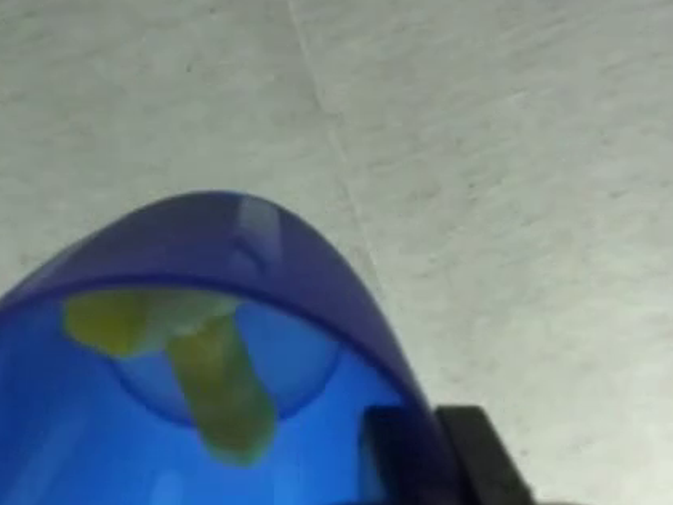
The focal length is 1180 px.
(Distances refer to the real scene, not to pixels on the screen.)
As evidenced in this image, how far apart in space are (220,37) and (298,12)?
6.5 centimetres

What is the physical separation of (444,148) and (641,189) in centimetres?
14.8

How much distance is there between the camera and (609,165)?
2.982ft

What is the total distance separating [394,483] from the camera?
5.73 inches

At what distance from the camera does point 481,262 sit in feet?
3.061

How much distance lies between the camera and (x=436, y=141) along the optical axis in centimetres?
91.8

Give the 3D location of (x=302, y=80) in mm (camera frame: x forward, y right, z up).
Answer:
(922, -29, 132)

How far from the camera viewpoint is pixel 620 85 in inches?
35.34

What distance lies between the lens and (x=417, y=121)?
3.007 ft

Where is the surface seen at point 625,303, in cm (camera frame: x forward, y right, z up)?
(92.9, 21.8, -4.1)

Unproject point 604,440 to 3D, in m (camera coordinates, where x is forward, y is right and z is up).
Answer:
(0.955, 0.210, -0.150)

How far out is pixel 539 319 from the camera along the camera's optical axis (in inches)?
36.93

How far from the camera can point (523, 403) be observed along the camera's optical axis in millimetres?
954

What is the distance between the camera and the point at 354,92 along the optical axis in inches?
36.15
